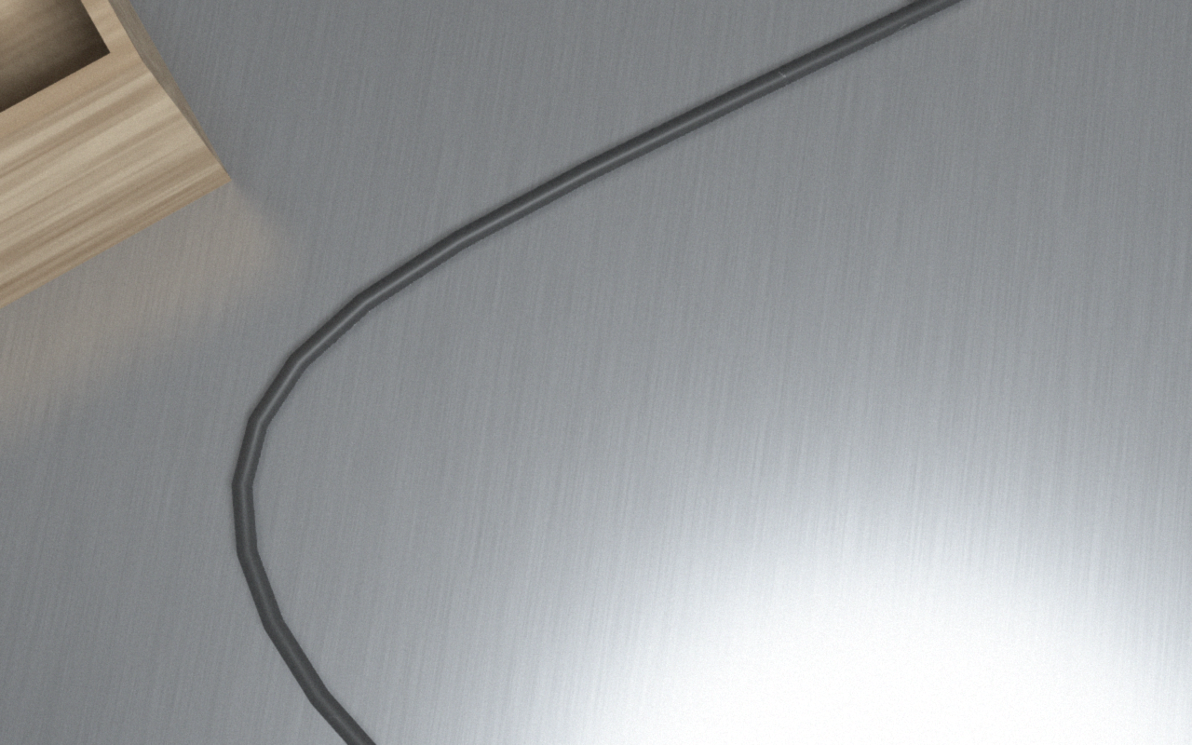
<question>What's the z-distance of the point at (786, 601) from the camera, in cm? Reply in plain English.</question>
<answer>Somewhere near 42.0 centimetres.</answer>
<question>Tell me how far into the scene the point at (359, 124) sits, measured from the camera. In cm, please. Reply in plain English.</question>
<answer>I'd estimate 44.4 centimetres.</answer>
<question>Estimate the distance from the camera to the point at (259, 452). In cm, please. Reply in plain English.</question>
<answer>Its depth is about 42.4 centimetres.</answer>
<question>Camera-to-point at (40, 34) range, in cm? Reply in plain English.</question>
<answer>Maybe 44.5 centimetres.</answer>
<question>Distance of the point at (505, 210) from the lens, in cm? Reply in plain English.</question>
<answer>It's about 43.3 centimetres away.</answer>
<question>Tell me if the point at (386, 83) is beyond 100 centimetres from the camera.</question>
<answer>no</answer>
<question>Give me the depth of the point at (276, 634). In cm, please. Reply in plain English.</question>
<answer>About 41.4 centimetres.</answer>
